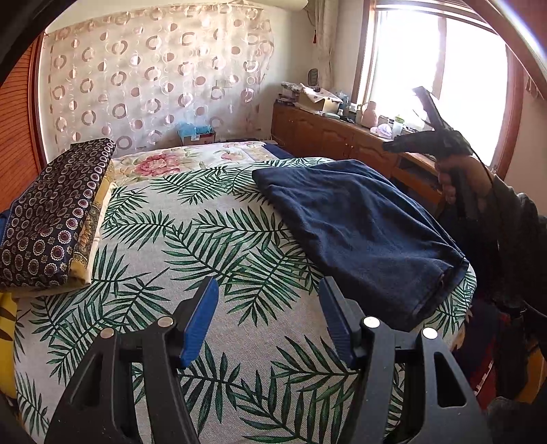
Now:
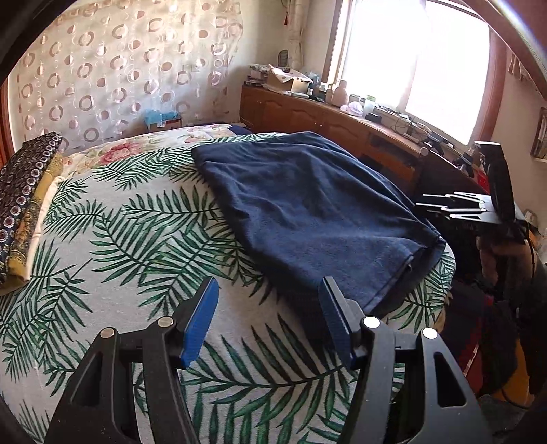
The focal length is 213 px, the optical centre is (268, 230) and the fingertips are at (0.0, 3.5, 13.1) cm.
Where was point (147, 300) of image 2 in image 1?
[236, 307]
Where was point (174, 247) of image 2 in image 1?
[255, 262]
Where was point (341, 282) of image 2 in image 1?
[395, 293]
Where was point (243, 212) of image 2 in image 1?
[314, 234]
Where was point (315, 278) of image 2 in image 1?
[380, 291]
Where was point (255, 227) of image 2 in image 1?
[324, 248]
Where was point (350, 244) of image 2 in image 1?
[398, 264]
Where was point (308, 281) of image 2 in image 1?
[375, 294]
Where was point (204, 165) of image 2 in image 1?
[269, 188]
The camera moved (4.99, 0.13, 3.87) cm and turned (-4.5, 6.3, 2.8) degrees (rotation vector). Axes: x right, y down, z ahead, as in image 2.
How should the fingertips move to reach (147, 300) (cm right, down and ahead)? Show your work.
Same point in image 1: (236, 307)
Lens distortion: too large to triangulate
Depth ≈ 14.2 cm
Right of the camera ≈ -9.5 cm
Down from the camera ≈ 5.5 cm
Offset = (right, down, depth) - fingertips = (-9.5, 5.5, 14.2) - (0.0, 3.5, 13.1) = (-9.5, 2.0, 1.1) cm
Is that point where the fingertips would close? no
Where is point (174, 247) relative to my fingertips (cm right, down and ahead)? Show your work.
Same point in image 1: (255, 262)
Lens distortion: too large to triangulate
Depth ≈ 18.5 cm
Right of the camera ≈ -8.7 cm
Down from the camera ≈ 1.6 cm
Offset = (right, down, depth) - fingertips = (-8.7, 1.6, 18.5) - (0.0, 3.5, 13.1) = (-8.7, -1.9, 5.4) cm
Is that point where the fingertips would close? no
